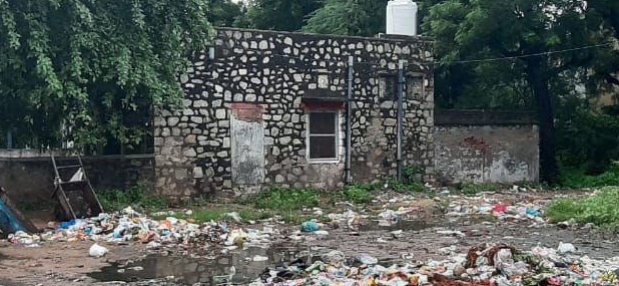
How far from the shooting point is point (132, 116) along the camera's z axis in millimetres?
19264

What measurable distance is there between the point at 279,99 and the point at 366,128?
2.74m

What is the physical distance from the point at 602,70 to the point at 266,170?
12.5 meters

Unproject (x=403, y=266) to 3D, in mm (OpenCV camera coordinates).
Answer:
(1104, 1457, 10534)

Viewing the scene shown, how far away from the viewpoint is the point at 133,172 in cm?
1880

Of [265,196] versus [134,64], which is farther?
[265,196]

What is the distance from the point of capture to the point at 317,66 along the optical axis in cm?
2158

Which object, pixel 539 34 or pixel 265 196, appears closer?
pixel 265 196

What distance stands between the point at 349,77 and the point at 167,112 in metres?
4.96

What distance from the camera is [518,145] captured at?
25672 millimetres

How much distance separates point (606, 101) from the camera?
30665 millimetres

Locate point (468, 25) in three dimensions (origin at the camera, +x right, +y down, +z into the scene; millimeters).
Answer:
(4371, -3231, 24743)

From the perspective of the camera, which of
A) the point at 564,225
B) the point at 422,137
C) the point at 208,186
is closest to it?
the point at 564,225

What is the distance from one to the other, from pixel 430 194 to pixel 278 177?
4006 millimetres

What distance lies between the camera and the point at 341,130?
22098mm

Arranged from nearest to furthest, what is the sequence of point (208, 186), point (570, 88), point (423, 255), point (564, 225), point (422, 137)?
point (423, 255) → point (564, 225) → point (208, 186) → point (422, 137) → point (570, 88)

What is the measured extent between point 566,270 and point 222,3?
27.2 meters

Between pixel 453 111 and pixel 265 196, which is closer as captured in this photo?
pixel 265 196

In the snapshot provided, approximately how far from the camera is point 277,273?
33.2ft

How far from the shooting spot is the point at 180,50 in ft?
56.6

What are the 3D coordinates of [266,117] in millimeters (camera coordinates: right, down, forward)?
(-1005, -587, 20860)

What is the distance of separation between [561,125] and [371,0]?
7.23 meters

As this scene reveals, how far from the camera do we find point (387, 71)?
2291 centimetres
